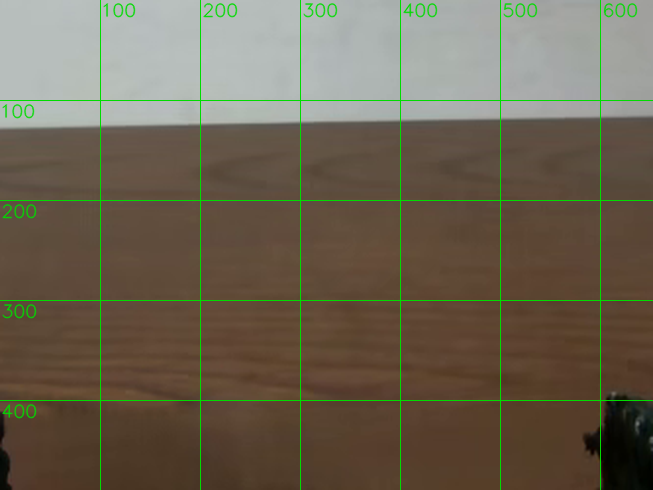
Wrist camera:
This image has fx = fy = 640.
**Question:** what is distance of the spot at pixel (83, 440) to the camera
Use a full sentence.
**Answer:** The distance between the lens and the spot at pixel (83, 440) is 30.4 centimeters.

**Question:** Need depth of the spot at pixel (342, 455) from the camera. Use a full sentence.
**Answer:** The image puts the spot at pixel (342, 455) at a depth of 30.2 centimeters.

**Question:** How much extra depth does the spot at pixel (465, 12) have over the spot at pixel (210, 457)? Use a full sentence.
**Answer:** The camera's distance to the spot at pixel (465, 12) is greater than its distance to the spot at pixel (210, 457) by 29.2 centimeters.

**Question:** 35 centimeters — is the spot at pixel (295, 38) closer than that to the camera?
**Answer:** no

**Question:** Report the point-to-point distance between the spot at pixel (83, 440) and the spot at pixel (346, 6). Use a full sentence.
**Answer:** From the spot at pixel (83, 440) to the spot at pixel (346, 6) it is 43.2 centimeters.

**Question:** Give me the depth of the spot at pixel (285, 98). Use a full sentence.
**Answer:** The spot at pixel (285, 98) has a depth from the camera of 61.5 centimeters.

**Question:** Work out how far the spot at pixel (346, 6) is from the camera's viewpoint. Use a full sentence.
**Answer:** The distance from the camera to the spot at pixel (346, 6) comes out to 57.4 centimeters.

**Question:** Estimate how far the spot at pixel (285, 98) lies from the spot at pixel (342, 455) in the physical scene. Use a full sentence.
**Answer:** The distance separating the spot at pixel (342, 455) and the spot at pixel (285, 98) is roughly 39.8 centimeters.

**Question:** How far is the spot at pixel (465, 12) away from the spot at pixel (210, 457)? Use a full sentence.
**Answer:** The Euclidean distance from the spot at pixel (465, 12) to the spot at pixel (210, 457) measures 46.9 centimeters.

